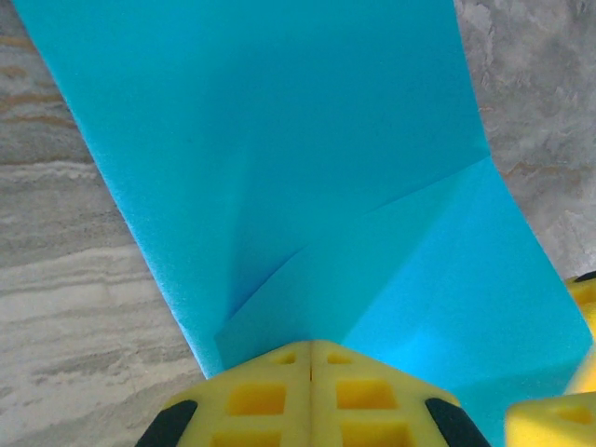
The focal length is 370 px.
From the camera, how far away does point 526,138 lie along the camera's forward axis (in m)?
0.126

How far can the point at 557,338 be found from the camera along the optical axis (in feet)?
0.350

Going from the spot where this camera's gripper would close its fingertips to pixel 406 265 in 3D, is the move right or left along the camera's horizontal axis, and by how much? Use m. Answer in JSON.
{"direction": "right", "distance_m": 0.029}

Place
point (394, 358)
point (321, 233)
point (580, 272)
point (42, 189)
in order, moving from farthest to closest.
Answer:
1. point (580, 272)
2. point (394, 358)
3. point (321, 233)
4. point (42, 189)

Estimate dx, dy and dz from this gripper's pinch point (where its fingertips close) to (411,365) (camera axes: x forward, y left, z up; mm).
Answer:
(20, -32, -9)

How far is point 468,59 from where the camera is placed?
106 millimetres

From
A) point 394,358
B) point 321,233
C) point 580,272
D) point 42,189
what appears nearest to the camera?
point 42,189

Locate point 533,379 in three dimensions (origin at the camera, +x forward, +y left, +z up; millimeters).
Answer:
(109, -70, -47)

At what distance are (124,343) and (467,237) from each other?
0.329 feet

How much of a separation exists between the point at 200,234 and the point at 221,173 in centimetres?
1.3

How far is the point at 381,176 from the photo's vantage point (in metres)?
0.095

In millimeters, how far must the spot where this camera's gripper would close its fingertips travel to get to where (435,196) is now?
58

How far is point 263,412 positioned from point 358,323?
0.037m

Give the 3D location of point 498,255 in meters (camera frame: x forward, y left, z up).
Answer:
(0.116, -0.063, -0.010)

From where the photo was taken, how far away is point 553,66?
12.7 cm

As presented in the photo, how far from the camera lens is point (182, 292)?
74 millimetres

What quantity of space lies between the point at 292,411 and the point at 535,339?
0.087 meters

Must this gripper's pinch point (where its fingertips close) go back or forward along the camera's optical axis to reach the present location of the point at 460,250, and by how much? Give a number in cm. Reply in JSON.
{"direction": "forward", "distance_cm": 2.3}

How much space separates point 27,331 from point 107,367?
16mm

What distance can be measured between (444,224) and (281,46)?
0.227 feet

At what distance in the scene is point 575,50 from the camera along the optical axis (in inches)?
5.19

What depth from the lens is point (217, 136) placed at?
0.237ft

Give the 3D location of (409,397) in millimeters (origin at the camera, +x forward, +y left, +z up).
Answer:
(64, -19, -30)

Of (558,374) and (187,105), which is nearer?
(187,105)

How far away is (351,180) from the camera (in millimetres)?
90

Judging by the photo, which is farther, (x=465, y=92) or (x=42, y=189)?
(x=465, y=92)

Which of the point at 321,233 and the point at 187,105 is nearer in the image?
the point at 187,105
